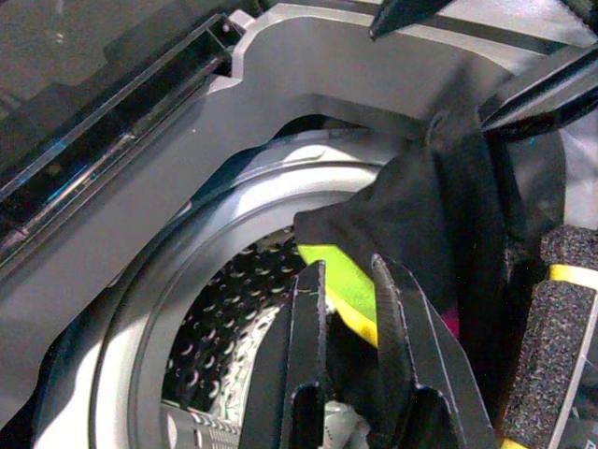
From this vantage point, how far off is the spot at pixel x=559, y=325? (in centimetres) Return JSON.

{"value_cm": 12.6}

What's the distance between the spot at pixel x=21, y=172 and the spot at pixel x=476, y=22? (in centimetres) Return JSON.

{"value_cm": 30.1}

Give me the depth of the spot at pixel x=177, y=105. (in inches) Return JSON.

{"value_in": 11.6}

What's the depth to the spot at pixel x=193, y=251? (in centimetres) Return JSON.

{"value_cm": 39.9}

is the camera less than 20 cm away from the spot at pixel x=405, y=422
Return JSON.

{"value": true}

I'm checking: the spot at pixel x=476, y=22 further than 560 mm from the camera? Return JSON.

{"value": false}

